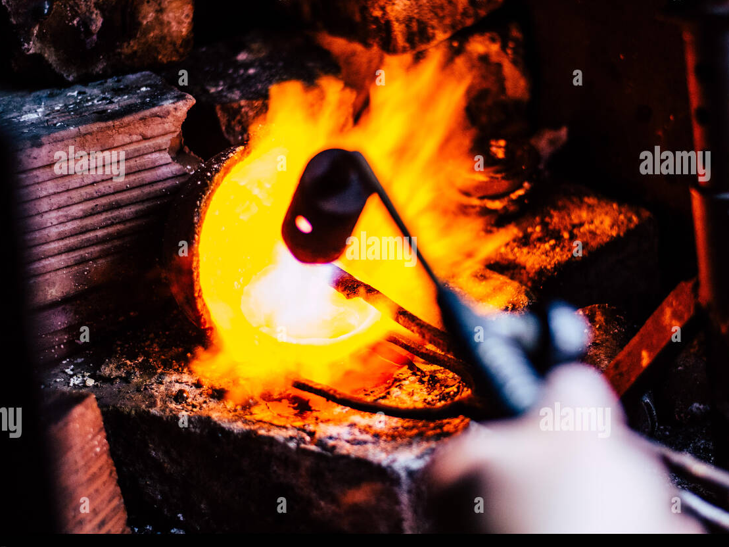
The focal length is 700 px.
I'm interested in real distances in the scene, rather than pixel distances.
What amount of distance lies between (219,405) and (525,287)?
3.84 feet

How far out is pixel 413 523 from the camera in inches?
75.4

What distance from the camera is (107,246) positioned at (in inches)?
101

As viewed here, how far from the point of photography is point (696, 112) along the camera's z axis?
58.9 inches

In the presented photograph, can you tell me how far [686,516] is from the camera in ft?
6.48

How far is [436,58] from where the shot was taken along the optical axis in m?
3.07

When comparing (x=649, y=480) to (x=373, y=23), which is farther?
(x=373, y=23)

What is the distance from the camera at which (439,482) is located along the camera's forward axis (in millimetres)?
1939

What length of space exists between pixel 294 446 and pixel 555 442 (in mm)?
783

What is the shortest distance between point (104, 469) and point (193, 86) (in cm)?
154

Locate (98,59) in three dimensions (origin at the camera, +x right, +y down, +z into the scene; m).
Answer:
(-1.05, -0.84, 2.79)

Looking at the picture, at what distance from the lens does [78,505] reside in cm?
226

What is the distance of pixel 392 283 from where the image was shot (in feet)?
8.75

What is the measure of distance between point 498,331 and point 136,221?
137 centimetres

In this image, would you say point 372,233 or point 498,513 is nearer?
point 498,513

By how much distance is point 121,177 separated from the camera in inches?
99.0

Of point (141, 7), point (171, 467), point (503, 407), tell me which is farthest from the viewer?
point (141, 7)

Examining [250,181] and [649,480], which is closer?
[649,480]

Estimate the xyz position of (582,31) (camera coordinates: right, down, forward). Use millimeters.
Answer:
(955, -1057, 3049)

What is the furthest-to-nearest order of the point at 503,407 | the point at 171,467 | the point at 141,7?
1. the point at 141,7
2. the point at 171,467
3. the point at 503,407

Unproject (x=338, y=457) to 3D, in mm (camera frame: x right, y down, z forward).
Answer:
(-73, 516, 1955)

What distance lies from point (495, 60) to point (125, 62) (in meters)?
1.61

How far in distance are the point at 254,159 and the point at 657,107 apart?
1.65m
